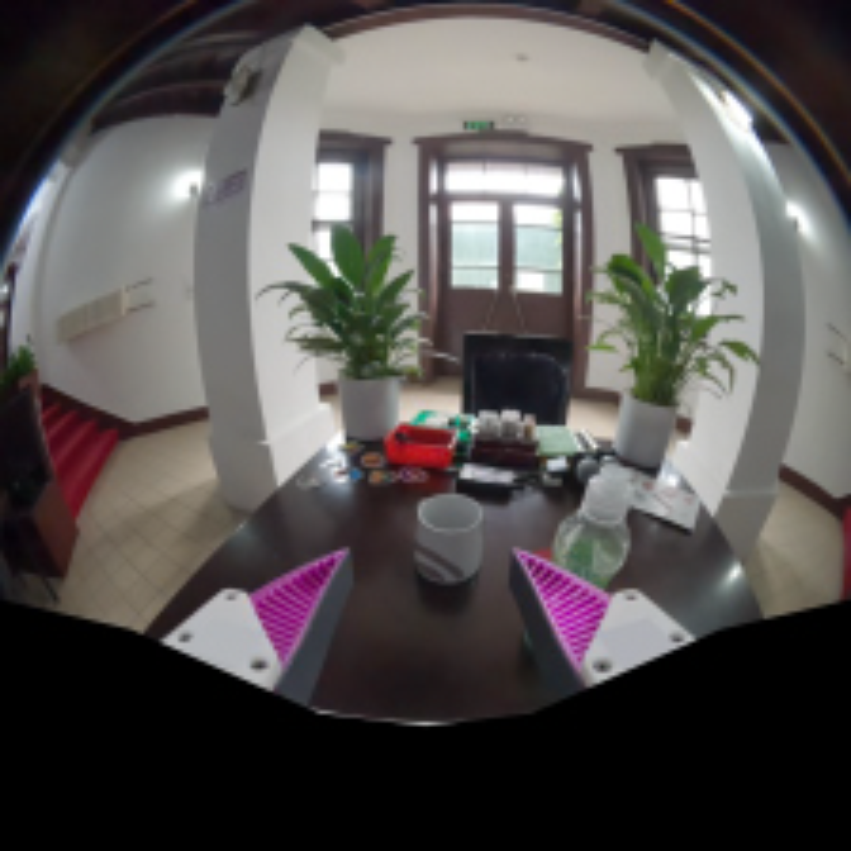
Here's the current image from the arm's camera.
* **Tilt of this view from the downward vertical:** 66°
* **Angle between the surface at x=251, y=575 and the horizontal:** 0°
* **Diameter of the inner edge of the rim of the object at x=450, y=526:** 77 mm
